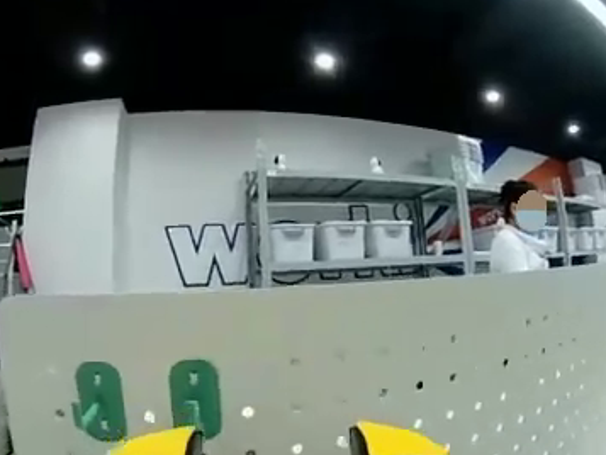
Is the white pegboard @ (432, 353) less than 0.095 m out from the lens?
Nope.

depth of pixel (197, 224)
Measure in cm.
255.1 cm.

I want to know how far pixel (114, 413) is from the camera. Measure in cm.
14.6 cm.

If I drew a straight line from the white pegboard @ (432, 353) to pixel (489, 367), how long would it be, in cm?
5.5 cm.

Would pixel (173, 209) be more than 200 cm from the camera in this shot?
Yep.

